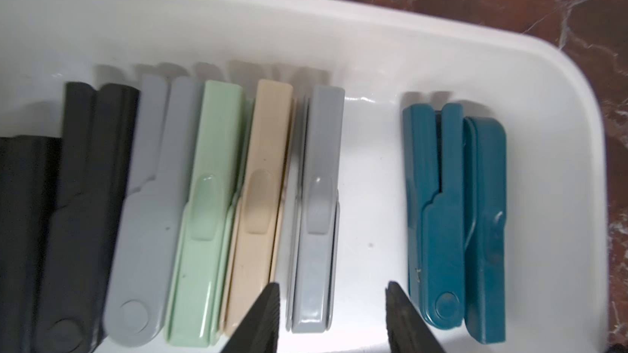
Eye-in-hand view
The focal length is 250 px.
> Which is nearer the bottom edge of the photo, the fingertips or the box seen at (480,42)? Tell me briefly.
The fingertips are nearer the bottom of the photo than the box seen at (480,42).
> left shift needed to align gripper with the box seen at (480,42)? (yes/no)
No.
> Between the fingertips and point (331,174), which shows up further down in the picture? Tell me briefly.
The fingertips are further down in the picture.
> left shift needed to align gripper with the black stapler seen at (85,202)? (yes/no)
Yes.
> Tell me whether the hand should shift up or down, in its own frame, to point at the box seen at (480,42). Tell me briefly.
Shift up.
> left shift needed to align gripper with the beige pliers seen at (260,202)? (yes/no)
Yes.
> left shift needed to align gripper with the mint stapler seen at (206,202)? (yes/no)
Yes.
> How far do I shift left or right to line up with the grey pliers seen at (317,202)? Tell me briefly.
About 0.3 inches to the left.
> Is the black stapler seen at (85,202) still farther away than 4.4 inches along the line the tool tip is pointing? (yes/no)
No.
